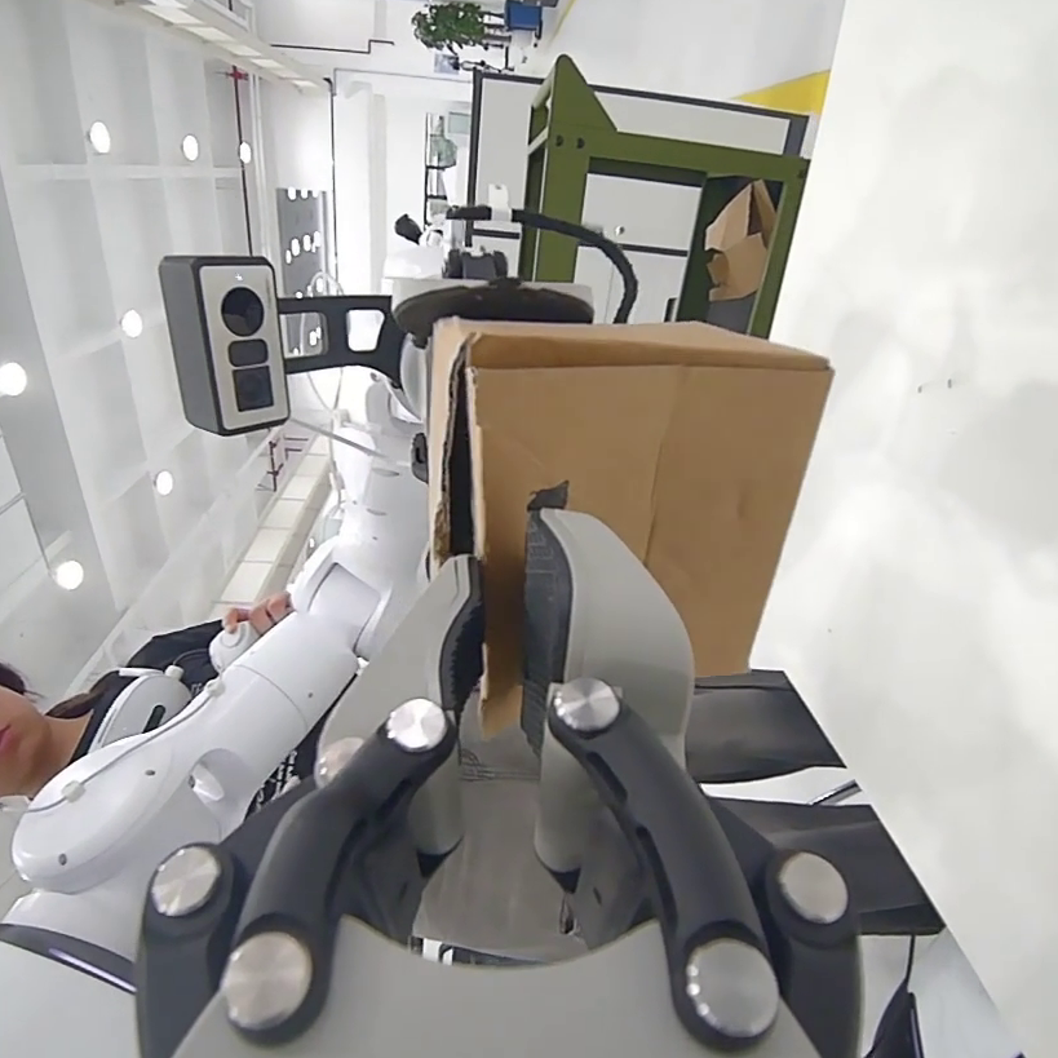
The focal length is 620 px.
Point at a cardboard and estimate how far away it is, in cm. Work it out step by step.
Position in the image: (736, 239)
Opposite edges: (739, 193), (739, 299)
Size in the image = 299 − 193 = 106 px
Real size ≈ 14.8 cm
Distance = focal length × real size ÷ size in the image = 620 × 14.8 ÷ 106 = 86.6 cm
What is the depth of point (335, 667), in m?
0.556
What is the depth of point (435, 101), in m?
4.286
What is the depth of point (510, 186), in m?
1.254
